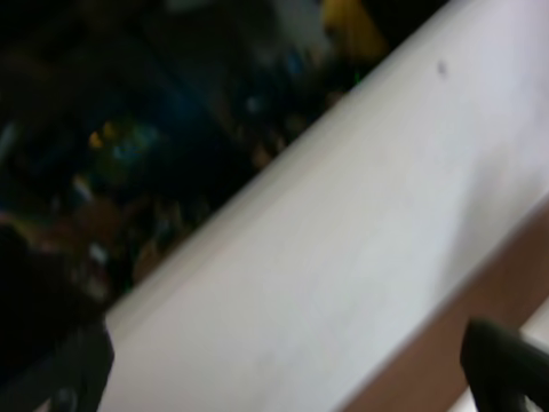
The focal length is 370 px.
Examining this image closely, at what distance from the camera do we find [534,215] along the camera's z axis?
679 mm

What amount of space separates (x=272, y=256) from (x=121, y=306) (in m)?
0.23

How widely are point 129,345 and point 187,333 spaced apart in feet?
0.27

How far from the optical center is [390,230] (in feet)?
2.03

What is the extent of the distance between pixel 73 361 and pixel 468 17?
2.337 feet

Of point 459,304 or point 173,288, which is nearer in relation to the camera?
point 173,288

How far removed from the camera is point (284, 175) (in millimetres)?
570

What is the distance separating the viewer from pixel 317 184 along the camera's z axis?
0.58 meters

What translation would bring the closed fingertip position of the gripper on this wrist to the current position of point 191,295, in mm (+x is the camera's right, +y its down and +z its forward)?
(-126, 100, 465)

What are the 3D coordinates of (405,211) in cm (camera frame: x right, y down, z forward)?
(22.2, 0.9, 61.9)

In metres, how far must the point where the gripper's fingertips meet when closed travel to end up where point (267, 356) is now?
0.55

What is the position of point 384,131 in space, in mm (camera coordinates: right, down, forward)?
(178, -120, 590)

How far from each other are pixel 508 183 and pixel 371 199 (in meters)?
0.28

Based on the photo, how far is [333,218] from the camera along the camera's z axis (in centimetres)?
59.2

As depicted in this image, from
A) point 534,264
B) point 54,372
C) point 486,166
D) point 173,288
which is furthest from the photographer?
point 486,166

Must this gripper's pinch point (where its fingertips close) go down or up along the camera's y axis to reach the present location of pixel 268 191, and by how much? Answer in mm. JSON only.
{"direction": "up", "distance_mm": 56}

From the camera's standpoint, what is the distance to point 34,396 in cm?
7.0

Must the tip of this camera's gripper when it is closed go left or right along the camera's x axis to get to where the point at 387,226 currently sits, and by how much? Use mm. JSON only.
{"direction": "right", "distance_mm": 186}

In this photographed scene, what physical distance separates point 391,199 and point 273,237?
20.7 centimetres

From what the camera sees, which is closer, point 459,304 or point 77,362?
point 77,362

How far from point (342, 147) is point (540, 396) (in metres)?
0.53

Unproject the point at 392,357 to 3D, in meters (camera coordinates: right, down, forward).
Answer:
(0.210, 0.269, 0.647)

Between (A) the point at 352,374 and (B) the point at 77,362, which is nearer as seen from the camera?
(B) the point at 77,362

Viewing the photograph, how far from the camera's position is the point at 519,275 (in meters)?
0.60

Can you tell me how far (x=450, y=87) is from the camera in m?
0.60

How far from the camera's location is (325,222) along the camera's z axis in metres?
0.59

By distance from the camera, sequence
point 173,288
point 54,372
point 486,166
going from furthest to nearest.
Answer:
point 486,166 > point 173,288 > point 54,372
